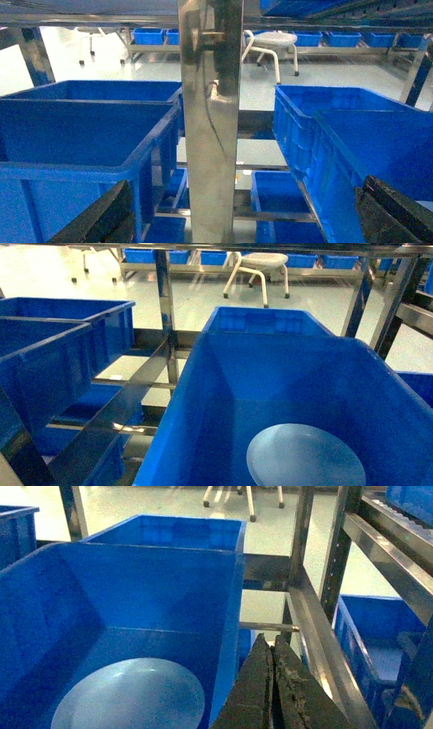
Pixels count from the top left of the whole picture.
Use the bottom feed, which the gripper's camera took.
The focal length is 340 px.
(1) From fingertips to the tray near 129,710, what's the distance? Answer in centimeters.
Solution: 42.0 centimetres
